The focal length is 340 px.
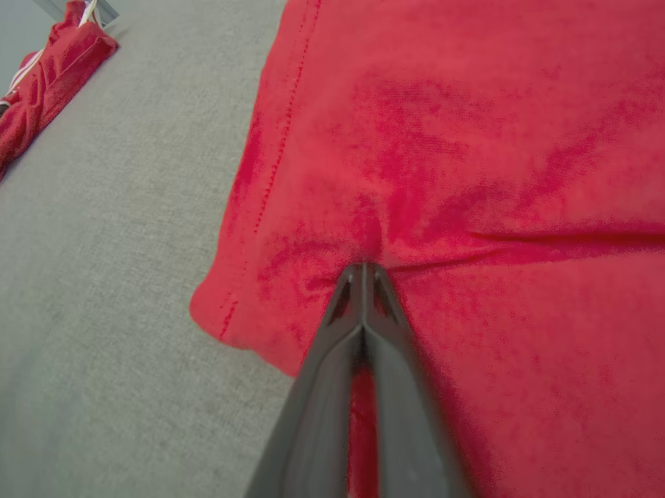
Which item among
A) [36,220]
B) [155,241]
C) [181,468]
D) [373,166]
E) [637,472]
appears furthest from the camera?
[36,220]

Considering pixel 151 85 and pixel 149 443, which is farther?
pixel 151 85

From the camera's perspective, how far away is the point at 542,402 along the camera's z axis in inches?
2.93

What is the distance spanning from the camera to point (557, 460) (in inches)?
2.74

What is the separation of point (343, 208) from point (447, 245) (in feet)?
0.10

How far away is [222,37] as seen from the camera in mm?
235

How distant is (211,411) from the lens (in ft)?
0.40

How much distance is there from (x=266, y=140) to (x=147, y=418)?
4.62 inches

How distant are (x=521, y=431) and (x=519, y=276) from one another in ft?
0.12

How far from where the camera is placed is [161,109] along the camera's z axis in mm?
227

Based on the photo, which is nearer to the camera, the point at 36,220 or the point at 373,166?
the point at 373,166

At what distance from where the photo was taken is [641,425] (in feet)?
0.21

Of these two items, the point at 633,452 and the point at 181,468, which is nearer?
the point at 633,452

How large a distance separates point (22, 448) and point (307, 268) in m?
0.19

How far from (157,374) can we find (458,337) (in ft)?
0.39

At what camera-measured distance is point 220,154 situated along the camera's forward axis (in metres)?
0.17

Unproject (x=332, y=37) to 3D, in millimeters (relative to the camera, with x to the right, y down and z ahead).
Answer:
(0, -76, 122)

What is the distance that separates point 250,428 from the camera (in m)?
0.11

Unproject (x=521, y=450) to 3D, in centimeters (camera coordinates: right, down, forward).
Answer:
(4.2, 4.5, 7.3)

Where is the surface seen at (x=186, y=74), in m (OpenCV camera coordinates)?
(-0.097, -0.117, 0.232)

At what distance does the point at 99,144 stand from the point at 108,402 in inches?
7.29

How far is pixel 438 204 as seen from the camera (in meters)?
0.09

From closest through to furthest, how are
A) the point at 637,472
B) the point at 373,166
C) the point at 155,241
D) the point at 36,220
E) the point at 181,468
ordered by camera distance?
the point at 637,472, the point at 373,166, the point at 181,468, the point at 155,241, the point at 36,220
